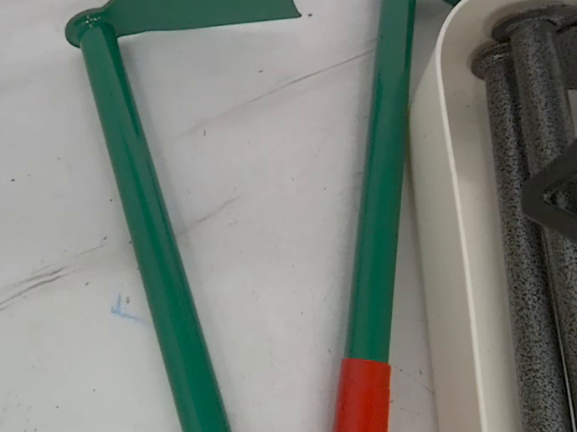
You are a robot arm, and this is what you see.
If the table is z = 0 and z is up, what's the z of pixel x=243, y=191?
~0 mm
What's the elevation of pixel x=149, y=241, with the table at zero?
~19 mm
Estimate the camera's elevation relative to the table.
~300 mm
